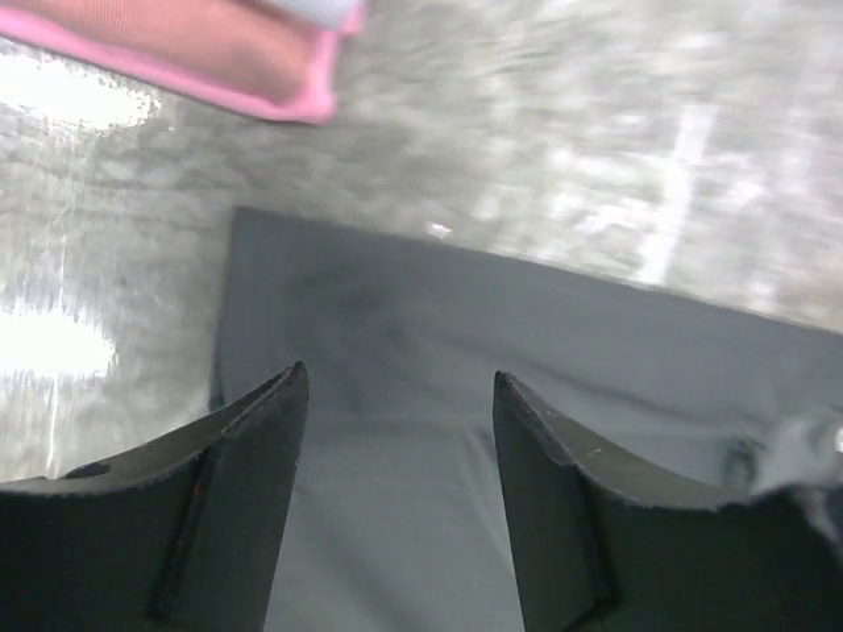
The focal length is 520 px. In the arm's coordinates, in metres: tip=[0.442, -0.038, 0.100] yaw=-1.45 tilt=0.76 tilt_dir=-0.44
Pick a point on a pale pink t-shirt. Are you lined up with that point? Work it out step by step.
Pale pink t-shirt: at (265, 67)
Where the gripper would land if it went straight down: (320, 315)
Offset right in the image ≈ -0.027 m
Offset up in the image ≈ 0.087 m
Image right, in the arm's axes = (cos(yaw), sin(yaw)) = (cos(-1.45), sin(-1.45)) = (0.121, -0.993)
Image up, in the arm's axes = (-sin(yaw), cos(yaw)) = (0.993, 0.121)
Move = offset right * image right + offset up * image up = -0.027 * (0.121, -0.993) + 0.087 * (0.993, 0.121) = (0.083, 0.037) m
New position = tip + move = (0.442, -0.038) + (0.083, 0.037) = (0.525, -0.001) m
Distance to move = sqrt(0.083^2 + 0.037^2) = 0.091 m
Lined up (within 0.02 m)? 0.091 >= 0.02, so no
